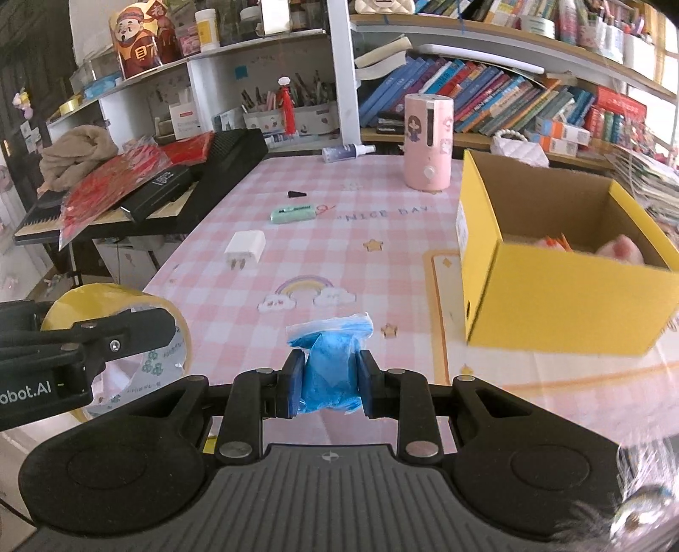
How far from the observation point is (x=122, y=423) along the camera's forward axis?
0.057 meters

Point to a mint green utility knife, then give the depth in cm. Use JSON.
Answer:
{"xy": [293, 212], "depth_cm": 46.6}

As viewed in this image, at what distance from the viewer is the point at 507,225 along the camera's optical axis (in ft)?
1.280

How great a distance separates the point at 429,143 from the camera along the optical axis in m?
0.454

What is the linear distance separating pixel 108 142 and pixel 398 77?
0.897 meters

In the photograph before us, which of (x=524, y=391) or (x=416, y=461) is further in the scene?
(x=524, y=391)

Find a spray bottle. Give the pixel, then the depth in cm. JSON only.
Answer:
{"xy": [346, 152], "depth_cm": 64.6}

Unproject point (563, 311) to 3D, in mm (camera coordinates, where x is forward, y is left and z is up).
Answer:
(213, -199, -25)

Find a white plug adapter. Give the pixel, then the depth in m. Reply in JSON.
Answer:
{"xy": [245, 249], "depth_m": 0.382}

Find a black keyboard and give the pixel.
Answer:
(44, 212)

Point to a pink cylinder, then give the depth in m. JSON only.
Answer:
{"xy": [427, 142], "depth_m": 0.455}

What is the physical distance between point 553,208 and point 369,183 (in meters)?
0.321

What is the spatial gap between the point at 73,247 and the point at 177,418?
1.314 m

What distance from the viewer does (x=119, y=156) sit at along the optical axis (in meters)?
0.750

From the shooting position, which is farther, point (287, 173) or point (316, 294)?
point (287, 173)

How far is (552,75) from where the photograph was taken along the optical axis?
527 mm

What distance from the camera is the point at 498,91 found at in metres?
0.575

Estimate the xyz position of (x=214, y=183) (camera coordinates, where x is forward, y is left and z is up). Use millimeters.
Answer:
(570, 219, 191)

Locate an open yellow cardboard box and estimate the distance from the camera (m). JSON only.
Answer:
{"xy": [565, 293], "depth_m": 0.201}

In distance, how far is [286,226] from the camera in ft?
1.529

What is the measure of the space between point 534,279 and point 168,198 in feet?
1.998

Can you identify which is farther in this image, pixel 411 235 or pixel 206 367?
pixel 411 235

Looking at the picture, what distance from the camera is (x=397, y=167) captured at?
60.8 centimetres
